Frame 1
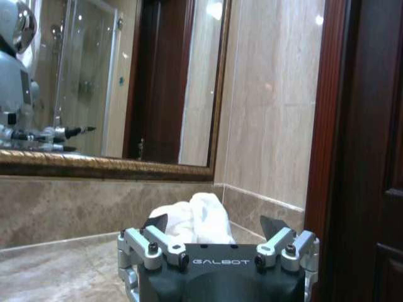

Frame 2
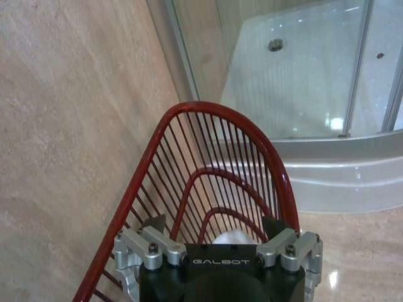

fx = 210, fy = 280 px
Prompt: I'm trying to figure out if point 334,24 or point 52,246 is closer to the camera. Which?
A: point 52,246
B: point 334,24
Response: A

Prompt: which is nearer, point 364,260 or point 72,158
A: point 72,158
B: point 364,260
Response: A

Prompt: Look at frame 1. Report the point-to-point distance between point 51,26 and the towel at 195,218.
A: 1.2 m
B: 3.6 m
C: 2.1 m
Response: C

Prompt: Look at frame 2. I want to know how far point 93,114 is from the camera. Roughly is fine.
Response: 0.3 m

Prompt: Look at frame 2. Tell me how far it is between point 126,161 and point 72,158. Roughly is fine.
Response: 0.1 m

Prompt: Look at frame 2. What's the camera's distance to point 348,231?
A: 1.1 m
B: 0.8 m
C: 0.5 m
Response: C

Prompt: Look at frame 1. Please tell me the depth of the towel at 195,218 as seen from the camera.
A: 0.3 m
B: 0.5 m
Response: B

